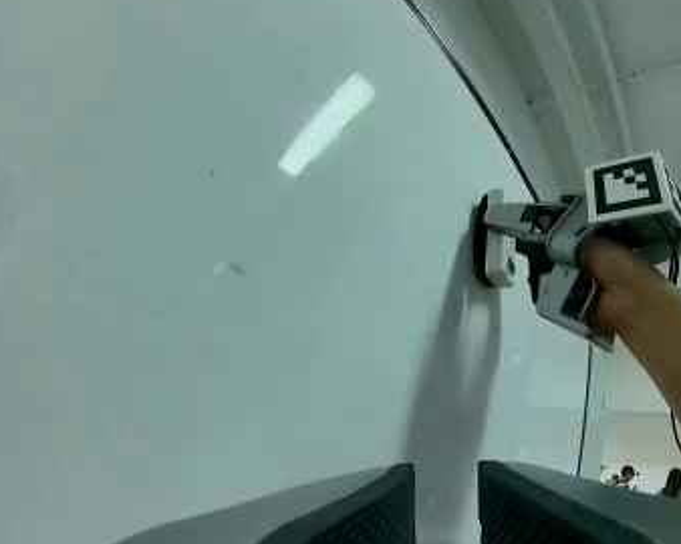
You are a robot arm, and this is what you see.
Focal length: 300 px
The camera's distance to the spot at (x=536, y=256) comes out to 10 in.
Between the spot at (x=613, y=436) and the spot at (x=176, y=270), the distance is 160 in.
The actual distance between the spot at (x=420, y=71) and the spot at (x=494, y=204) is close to 7 in.
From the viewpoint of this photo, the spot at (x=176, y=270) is 6 in away.
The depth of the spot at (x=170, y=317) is 6 in.
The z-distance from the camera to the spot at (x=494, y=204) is 12 in.
